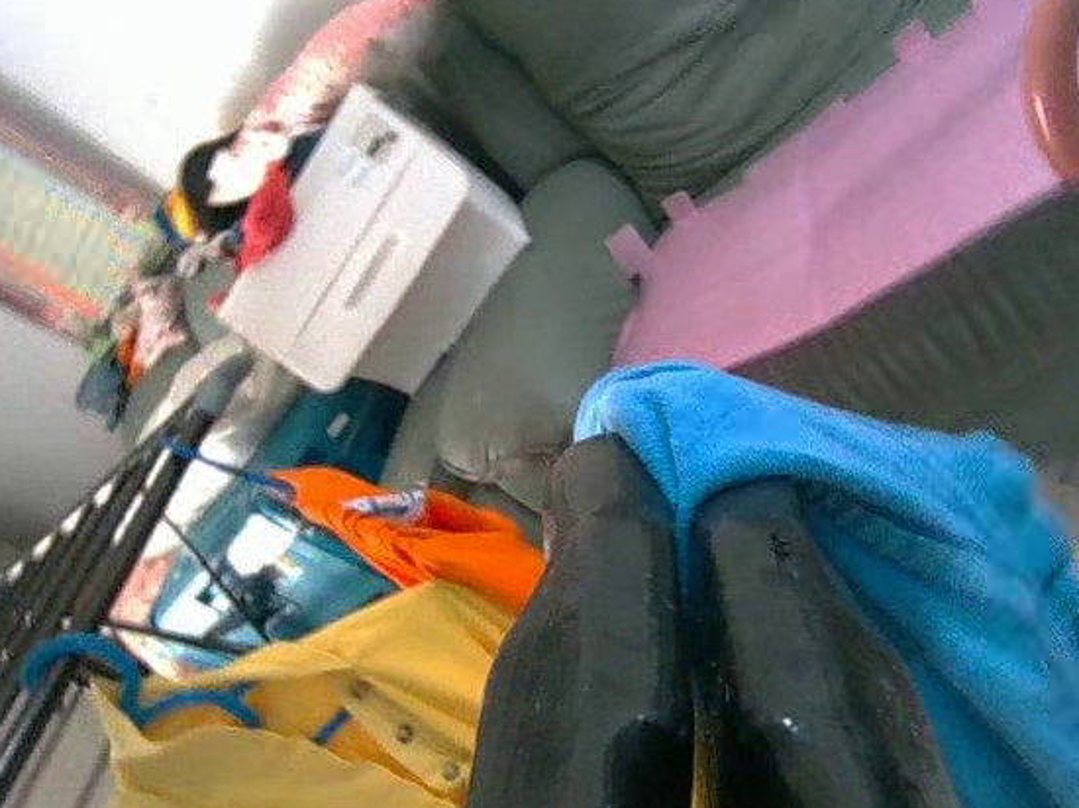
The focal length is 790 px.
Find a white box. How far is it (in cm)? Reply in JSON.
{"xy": [403, 240], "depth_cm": 99.9}
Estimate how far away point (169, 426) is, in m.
0.60
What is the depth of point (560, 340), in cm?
93.8
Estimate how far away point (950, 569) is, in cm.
9.9
